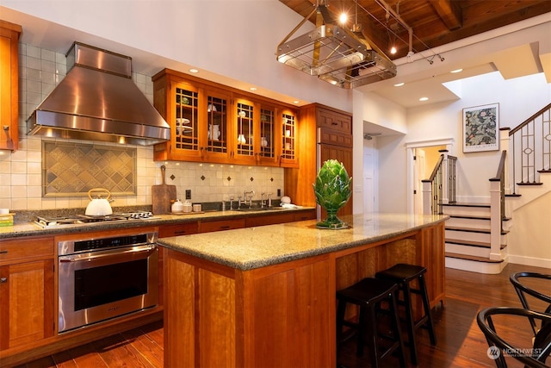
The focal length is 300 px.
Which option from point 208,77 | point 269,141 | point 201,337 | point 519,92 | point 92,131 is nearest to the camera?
point 201,337

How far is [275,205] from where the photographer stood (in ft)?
15.1

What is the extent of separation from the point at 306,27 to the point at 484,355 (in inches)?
166

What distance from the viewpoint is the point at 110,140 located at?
3.03 m

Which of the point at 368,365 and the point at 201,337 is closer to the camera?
the point at 201,337

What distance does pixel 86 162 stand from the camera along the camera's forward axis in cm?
290

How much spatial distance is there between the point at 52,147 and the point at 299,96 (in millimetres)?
2903

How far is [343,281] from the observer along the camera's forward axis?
246 centimetres

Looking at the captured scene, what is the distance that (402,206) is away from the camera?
272 inches

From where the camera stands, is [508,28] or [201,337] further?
[508,28]

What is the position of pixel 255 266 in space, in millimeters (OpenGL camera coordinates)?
(-83, -341, -1222)

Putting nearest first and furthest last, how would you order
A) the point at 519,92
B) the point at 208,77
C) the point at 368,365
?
the point at 368,365
the point at 208,77
the point at 519,92

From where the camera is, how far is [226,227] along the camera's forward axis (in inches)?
130

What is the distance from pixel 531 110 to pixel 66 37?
701 cm

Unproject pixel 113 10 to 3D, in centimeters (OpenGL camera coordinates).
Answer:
(-137, 146, -250)

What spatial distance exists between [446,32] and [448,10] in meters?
0.59

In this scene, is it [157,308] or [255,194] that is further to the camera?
[255,194]

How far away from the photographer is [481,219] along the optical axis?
487cm

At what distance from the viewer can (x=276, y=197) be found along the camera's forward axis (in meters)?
4.66

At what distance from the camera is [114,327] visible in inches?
101

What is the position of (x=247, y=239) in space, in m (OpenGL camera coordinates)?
(-0.16, -0.32, -1.73)

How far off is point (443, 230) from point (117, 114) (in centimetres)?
345

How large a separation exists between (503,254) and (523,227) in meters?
0.64
